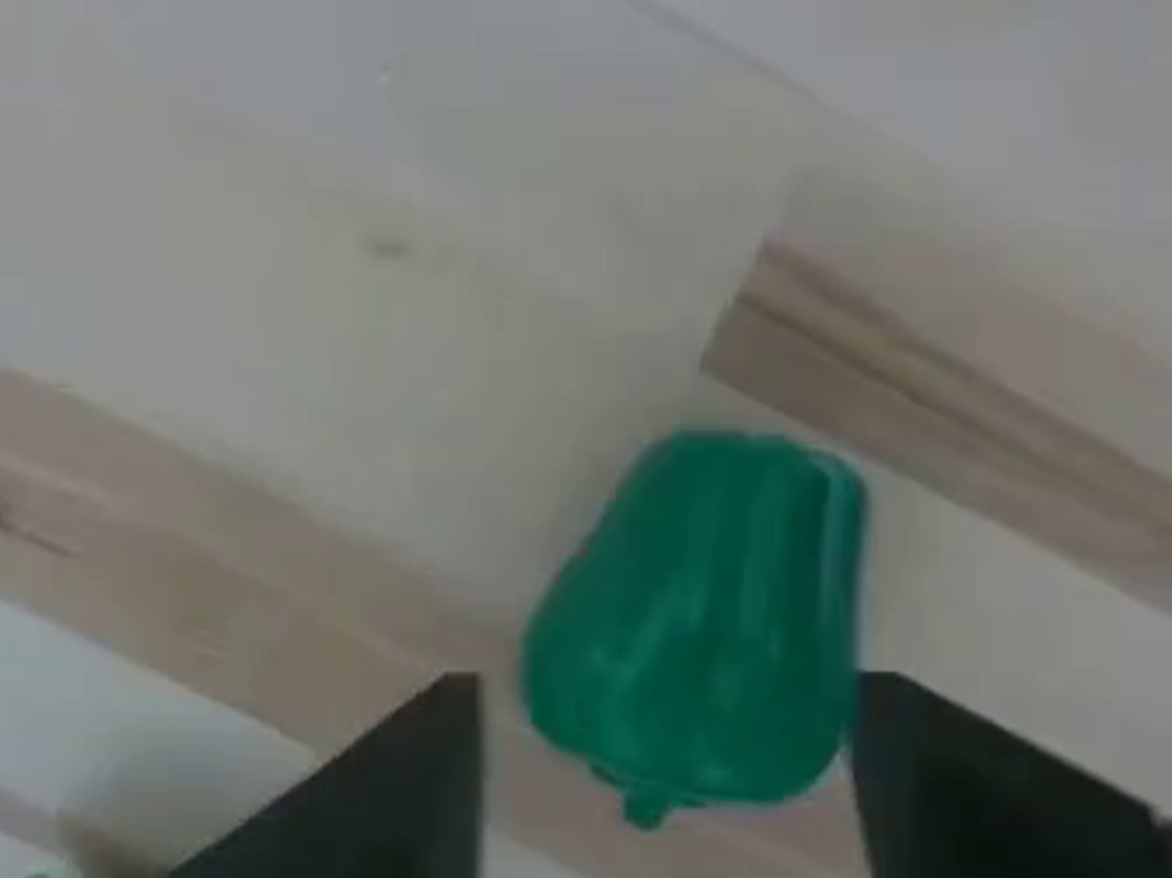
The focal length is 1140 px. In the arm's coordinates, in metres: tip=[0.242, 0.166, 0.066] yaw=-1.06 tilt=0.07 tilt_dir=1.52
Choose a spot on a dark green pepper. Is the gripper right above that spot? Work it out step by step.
Dark green pepper: pixel (697, 624)
Spot straight below the gripper: (662, 573)
Error right in the image: about 0.005 m
Error up in the image: about -0.006 m
Image right, in the arm's axes = (cos(yaw), sin(yaw)) = (cos(-1.06), sin(-1.06)) = (0.489, -0.872)
Image up, in the arm's axes = (-sin(yaw), cos(yaw)) = (0.872, 0.489)
Move = error right * image right + error up * image up = 0.005 * (0.489, -0.872) + (-0.006) * (0.872, 0.489) = (-0.003, -0.007) m
New position = tip + move = (0.242, 0.166) + (-0.003, -0.007) = (0.239, 0.159) m
Distance to move = sqrt((-0.003)^2 + (-0.007)^2) = 0.008 m
Lined up (within 0.02 m)? 0.008 < 0.02, so yes
